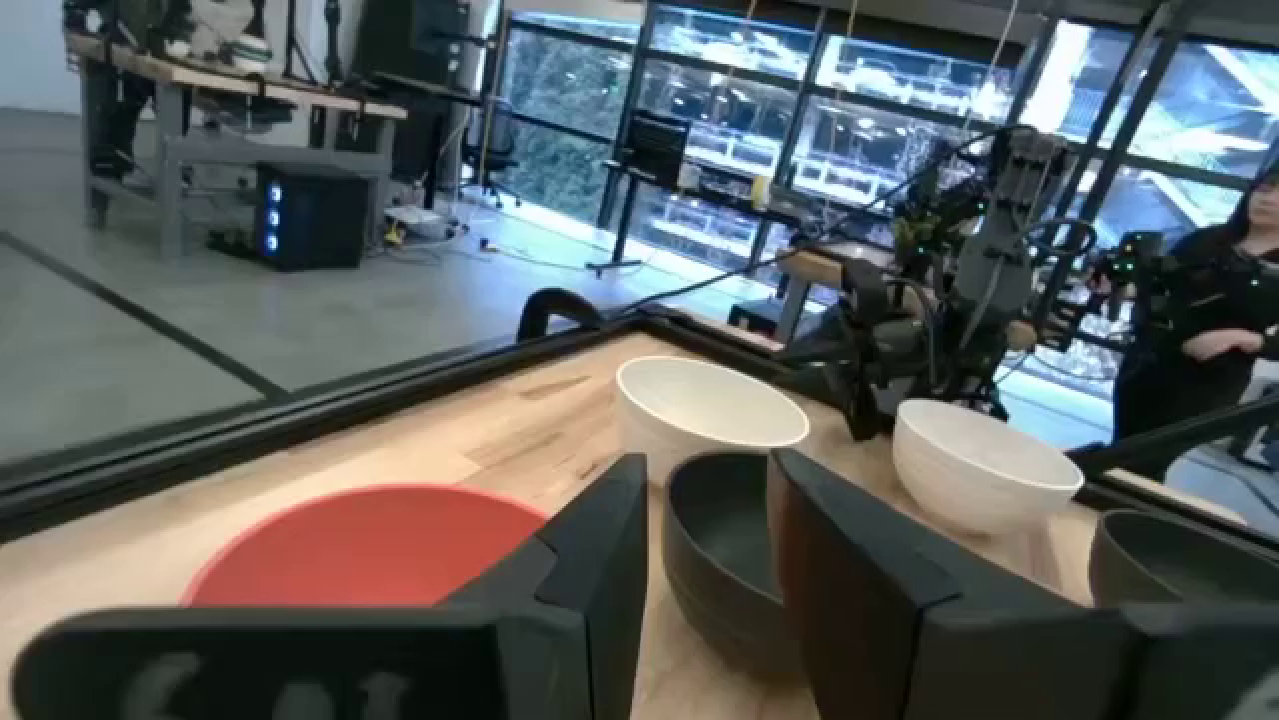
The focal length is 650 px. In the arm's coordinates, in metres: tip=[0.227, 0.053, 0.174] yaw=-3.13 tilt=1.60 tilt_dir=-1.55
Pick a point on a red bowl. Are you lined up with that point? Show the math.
Red bowl: at (360, 545)
Where the gripper would land if lowered straight down: below the image
Error right in the image ≈ -0.098 m
Error up in the image ≈ 0.138 m
Image right, in the arm's axes = (cos(yaw), sin(yaw)) = (cos(-3.13), sin(-3.13)) = (-1.000, -0.012)
Image up, in the arm's axes = (-sin(yaw), cos(yaw)) = (0.012, -1.000)
Move = error right * image right + error up * image up = -0.098 * (-1.000, -0.012) + 0.138 * (0.012, -1.000) = (0.100, -0.137) m
Target = tip + move = (0.227, 0.053) + (0.100, -0.137) = (0.327, -0.084) m
Length of the move = sqrt(0.100^2 + (-0.137)^2) = 0.170 m
Lined up (within 0.02 m)? 0.170 >= 0.02, so no
